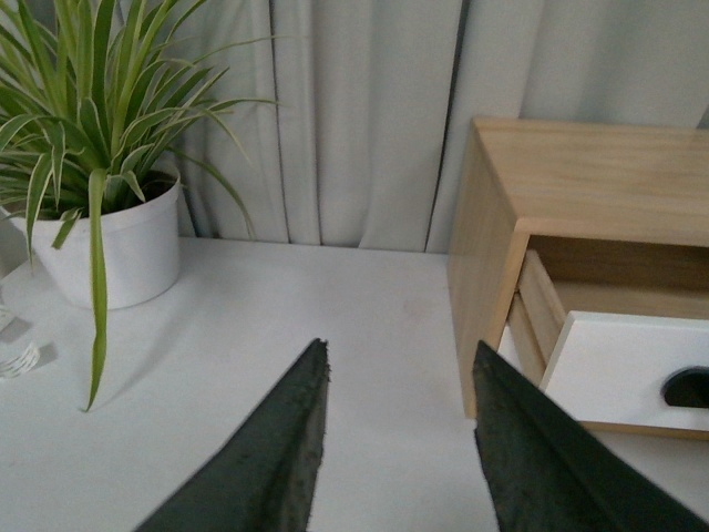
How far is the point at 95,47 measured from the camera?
0.37 meters

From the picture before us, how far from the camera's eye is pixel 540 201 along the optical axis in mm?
319

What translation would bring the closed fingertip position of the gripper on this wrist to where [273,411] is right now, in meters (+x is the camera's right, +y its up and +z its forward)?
(-0.022, -0.002, -0.029)

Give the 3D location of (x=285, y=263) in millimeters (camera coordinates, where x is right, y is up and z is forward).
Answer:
(-98, 12, 627)

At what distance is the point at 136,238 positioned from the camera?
0.48 m

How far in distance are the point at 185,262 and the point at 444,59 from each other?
423mm

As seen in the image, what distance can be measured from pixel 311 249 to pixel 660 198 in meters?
0.45

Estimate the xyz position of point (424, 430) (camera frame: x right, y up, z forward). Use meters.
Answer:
(0.064, -0.145, 0.405)

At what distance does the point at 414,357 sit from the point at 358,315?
93 millimetres

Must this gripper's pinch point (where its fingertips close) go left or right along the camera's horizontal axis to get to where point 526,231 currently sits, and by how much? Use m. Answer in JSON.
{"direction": "right", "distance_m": 0.108}

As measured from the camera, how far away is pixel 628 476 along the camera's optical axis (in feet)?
0.21

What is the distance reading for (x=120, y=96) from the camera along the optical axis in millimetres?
425

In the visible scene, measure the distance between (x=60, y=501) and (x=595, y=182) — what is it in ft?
1.62

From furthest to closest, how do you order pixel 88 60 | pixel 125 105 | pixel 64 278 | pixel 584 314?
pixel 64 278 > pixel 125 105 > pixel 88 60 > pixel 584 314

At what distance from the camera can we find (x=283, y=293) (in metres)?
0.57

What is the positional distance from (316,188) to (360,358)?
0.25 meters

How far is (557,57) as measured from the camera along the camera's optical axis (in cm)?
49.8

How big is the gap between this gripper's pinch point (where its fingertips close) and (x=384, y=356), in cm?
39.1

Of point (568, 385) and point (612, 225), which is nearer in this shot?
point (568, 385)

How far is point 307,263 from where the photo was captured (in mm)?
630

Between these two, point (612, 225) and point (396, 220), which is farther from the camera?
point (396, 220)

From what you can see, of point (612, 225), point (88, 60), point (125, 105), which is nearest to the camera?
point (612, 225)

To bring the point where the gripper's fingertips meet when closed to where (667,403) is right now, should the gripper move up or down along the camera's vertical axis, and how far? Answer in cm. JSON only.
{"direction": "down", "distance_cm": 5.4}

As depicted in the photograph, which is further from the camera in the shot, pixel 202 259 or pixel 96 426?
pixel 202 259

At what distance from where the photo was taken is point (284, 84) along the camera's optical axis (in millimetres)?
524

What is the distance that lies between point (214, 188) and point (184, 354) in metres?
0.26

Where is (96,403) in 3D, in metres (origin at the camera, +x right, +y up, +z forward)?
(-0.245, -0.125, 0.416)
